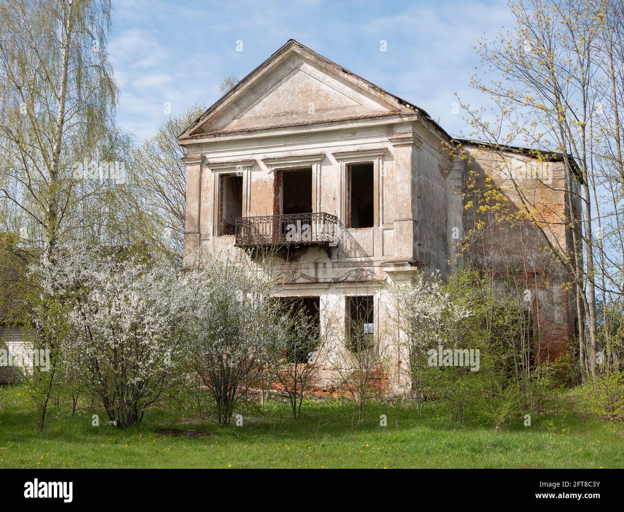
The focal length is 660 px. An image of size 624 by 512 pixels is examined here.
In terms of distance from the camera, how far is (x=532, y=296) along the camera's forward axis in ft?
65.1

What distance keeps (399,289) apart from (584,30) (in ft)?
24.1

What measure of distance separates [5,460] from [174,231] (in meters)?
20.2

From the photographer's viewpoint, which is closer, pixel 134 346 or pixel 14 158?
pixel 134 346

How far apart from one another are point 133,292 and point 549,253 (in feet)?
41.9

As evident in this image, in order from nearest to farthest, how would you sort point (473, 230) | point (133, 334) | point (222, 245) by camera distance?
point (133, 334)
point (473, 230)
point (222, 245)

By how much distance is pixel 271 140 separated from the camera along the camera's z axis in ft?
66.5

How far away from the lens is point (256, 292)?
15289mm

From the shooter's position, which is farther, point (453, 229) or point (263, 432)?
point (453, 229)

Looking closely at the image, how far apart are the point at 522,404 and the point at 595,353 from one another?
3.52 meters

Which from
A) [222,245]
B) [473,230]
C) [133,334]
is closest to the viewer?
[133,334]

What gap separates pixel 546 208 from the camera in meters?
19.8

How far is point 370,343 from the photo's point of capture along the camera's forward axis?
15406 millimetres

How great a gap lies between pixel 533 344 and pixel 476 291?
2554 millimetres

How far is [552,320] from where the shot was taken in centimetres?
1950

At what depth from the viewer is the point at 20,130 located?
19.1m

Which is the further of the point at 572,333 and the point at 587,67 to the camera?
the point at 572,333

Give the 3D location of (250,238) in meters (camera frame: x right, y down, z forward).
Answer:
(-1.80, -0.50, 19.27)

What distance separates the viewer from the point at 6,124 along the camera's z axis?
19.2m

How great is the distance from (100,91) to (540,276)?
14847mm

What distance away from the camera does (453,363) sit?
14.2m

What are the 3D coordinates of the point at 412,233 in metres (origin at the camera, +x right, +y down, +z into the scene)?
(2.80, -0.62, 18.23)
